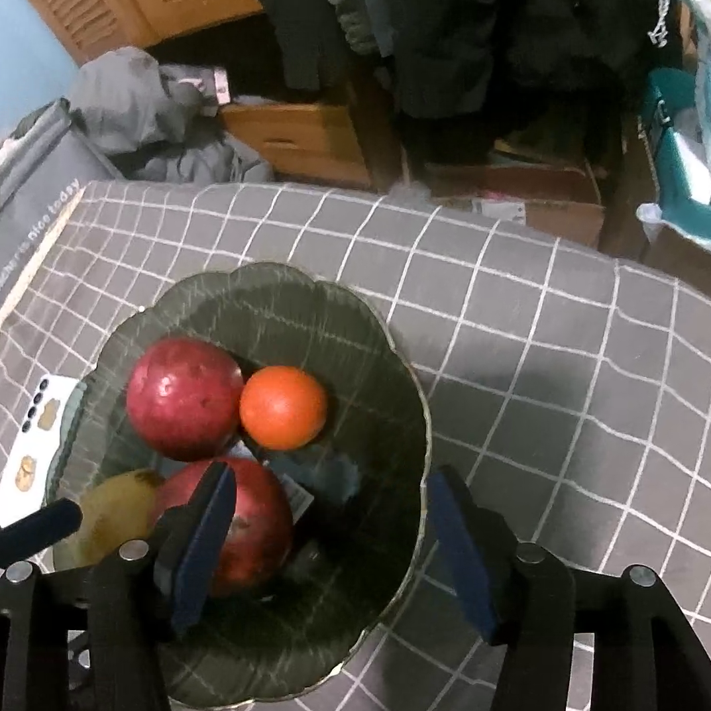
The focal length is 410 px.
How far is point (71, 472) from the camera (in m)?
0.280
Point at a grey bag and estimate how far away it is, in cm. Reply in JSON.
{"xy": [9, 254], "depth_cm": 39.0}
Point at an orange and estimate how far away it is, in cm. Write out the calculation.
Pixel: (284, 407)
Edges: (238, 408), (328, 408)
Span in pixels = 328 − 238 = 90 px
True span ≈ 4.7 cm
Depth = focal length × true span / span in pixels = 410 × 4.7 / 90 = 21.4 cm
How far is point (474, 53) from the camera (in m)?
0.305
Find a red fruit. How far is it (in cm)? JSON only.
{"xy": [185, 397], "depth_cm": 20.5}
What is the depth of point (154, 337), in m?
0.272
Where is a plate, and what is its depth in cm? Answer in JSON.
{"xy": [401, 365], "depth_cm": 17.3}
